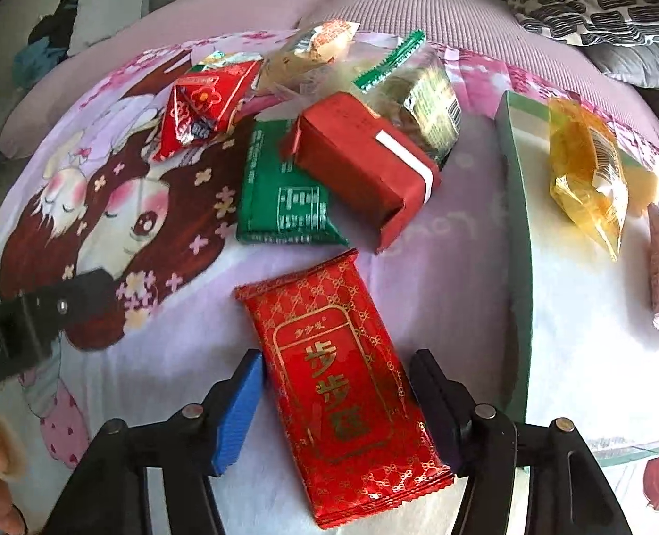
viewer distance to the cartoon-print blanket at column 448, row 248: 0.138 m.
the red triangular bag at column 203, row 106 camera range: 0.141 m.
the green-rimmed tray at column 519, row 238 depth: 0.118 m.
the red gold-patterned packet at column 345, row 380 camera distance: 0.108 m.
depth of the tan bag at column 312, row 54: 0.166 m.
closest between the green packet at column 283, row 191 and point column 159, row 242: The green packet at column 283, row 191.
